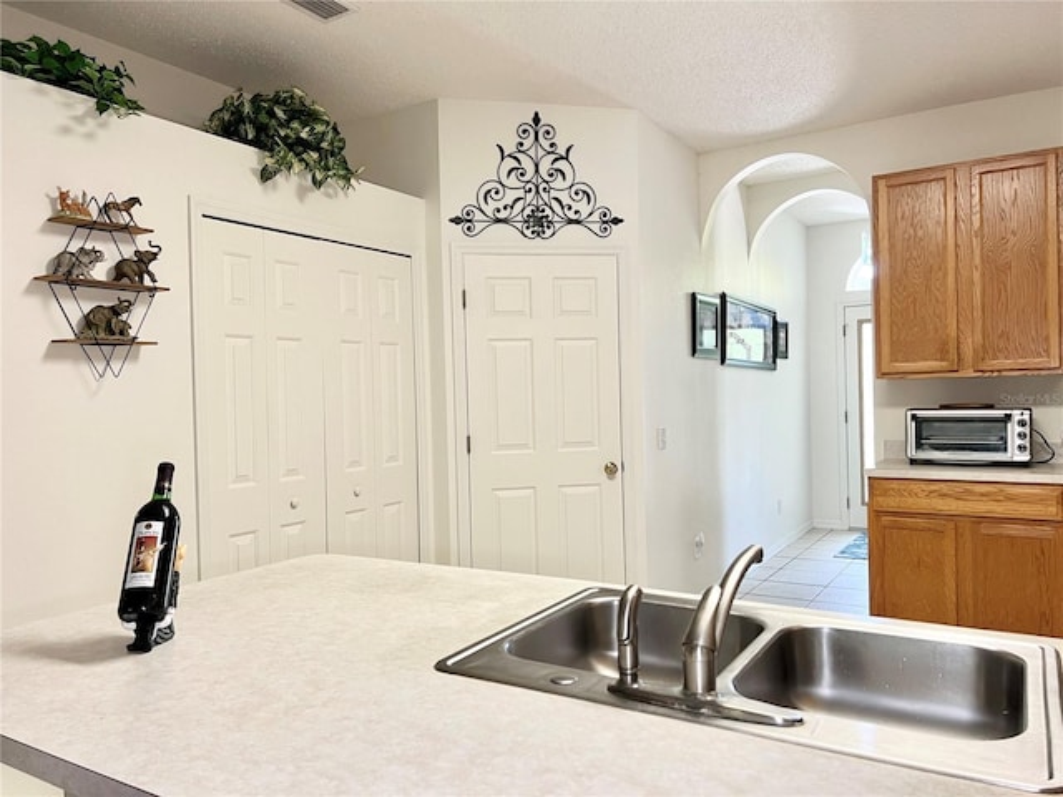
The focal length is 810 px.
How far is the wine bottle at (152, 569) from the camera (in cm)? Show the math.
Endpoints: (162, 462), (143, 653)
True size ≈ 35.0 cm
Apparent size = √((162 − 143)² + (653 − 462)²) = 192 px
Depth = focal length × true size / apparent size = 810 × 35.0 / 192 = 147.7 cm
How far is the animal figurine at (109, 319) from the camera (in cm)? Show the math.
Endpoints: (80, 327), (131, 327)
True size ≈ 15.3 cm
Apparent size = 131 − 80 = 51 px
Depth = focal length × true size / apparent size = 810 × 15.3 / 51 = 243.0 cm
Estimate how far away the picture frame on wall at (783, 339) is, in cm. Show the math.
Endpoints: (782, 320), (782, 360)
True size ≈ 31.8 cm
Apparent size = 360 − 320 = 40 px
Depth = focal length × true size / apparent size = 810 × 31.8 / 40 = 644.0 cm
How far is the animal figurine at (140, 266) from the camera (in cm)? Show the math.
Endpoints: (111, 278), (156, 278)
True size ≈ 14.3 cm
Apparent size = 156 − 111 = 45 px
Depth = focal length × true size / apparent size = 810 × 14.3 / 45 = 257.4 cm
